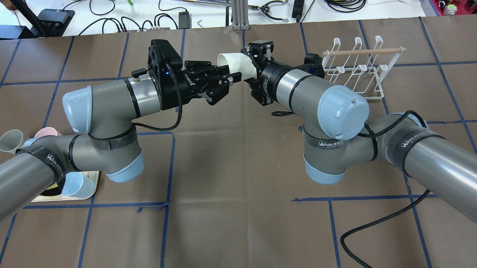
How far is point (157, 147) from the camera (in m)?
0.874
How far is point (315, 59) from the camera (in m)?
0.528
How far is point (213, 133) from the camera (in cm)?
88.3
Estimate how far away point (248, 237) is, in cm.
74.3
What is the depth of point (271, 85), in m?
0.493
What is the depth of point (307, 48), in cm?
101.2
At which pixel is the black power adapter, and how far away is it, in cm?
(299, 5), 120.7 cm
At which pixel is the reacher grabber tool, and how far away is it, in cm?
(265, 7), 122.0 cm
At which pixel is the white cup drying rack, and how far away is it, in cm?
(376, 79), 92.7 cm
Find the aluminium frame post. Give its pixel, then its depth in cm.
(240, 20), 102.8 cm
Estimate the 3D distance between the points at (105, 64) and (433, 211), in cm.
123.4
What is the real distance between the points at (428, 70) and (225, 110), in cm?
74.8
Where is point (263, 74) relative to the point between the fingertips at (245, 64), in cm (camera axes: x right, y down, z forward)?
3.4, 5.1, -12.3
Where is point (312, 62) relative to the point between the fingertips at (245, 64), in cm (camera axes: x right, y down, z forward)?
13.1, 2.7, -12.1
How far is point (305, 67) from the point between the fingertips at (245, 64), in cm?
18.7
